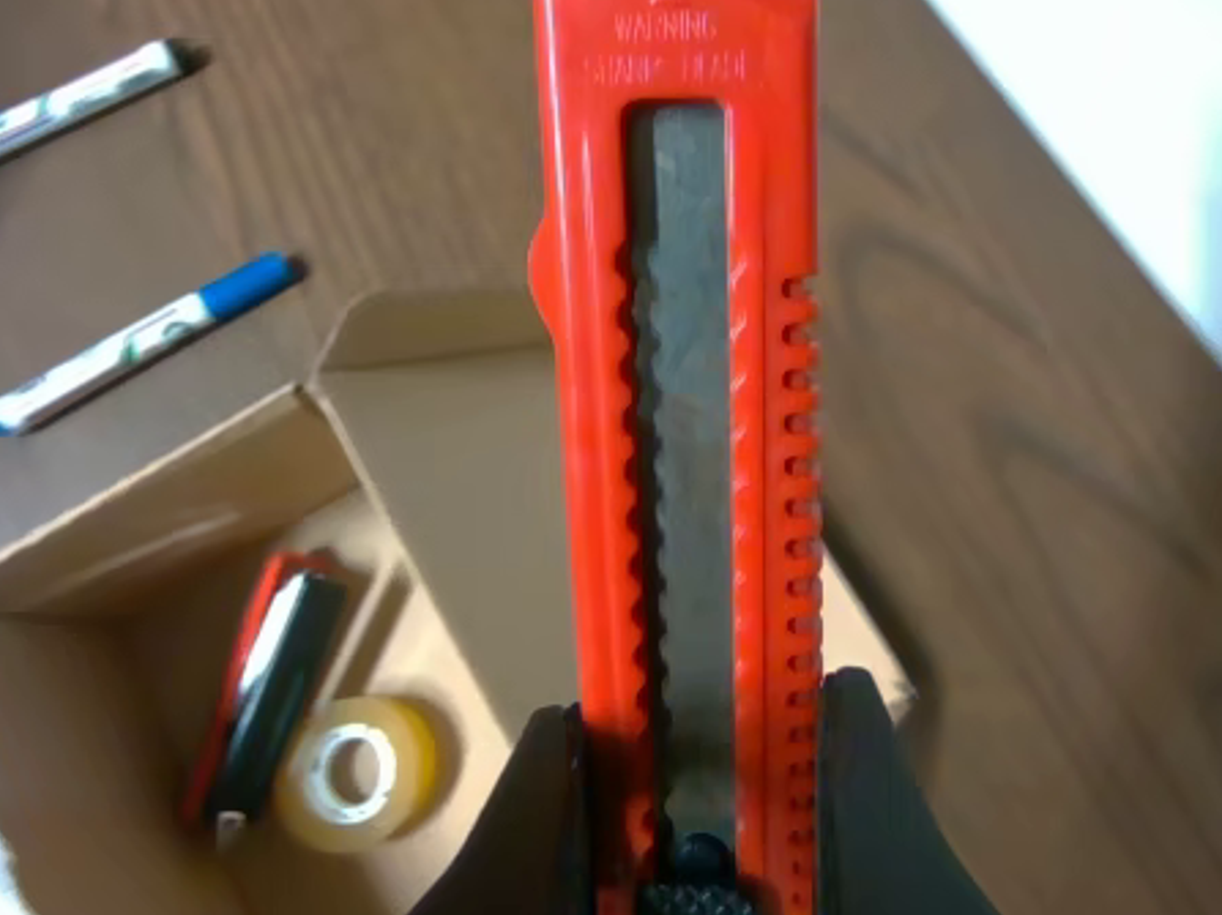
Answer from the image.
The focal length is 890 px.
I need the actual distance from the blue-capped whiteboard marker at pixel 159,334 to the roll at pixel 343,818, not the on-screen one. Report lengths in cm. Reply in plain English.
The blue-capped whiteboard marker at pixel 159,334 and the roll at pixel 343,818 are 22.0 centimeters apart.
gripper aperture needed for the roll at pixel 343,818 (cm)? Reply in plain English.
The span of the roll at pixel 343,818 from edge to edge is 5.9 centimeters.
